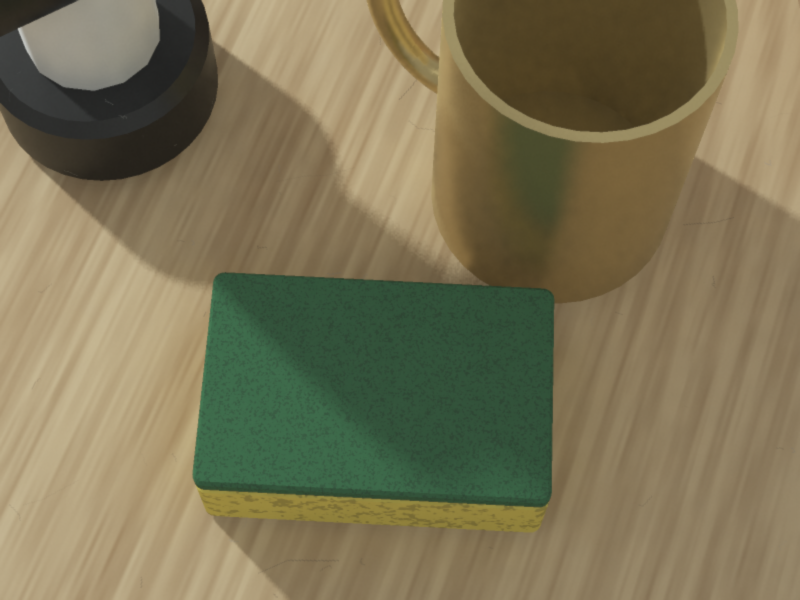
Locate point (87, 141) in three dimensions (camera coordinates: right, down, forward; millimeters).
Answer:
(-95, -48, 468)

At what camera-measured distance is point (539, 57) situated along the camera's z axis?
48.7cm

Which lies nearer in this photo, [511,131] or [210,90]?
[511,131]

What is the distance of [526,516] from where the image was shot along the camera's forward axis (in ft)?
1.423

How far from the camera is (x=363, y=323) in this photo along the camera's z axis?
0.440 metres

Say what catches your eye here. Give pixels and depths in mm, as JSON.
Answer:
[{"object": "sponge", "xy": [377, 402], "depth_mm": 431}]

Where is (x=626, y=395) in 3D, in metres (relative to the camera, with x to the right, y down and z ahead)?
(0.069, 0.029, 0.469)

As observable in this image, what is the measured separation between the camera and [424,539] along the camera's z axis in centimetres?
45.1

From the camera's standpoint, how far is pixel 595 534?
0.452 meters

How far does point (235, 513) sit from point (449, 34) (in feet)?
0.501

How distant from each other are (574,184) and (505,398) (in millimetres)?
66

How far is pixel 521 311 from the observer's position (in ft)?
1.451

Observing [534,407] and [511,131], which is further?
[534,407]

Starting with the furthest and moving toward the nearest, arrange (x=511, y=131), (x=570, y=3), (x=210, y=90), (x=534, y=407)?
(x=210, y=90) > (x=570, y=3) > (x=534, y=407) > (x=511, y=131)

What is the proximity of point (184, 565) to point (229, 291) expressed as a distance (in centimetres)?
8.1

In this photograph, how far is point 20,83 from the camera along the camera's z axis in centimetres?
47.0

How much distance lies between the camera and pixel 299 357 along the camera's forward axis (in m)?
0.436

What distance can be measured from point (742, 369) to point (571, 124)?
9.7 cm
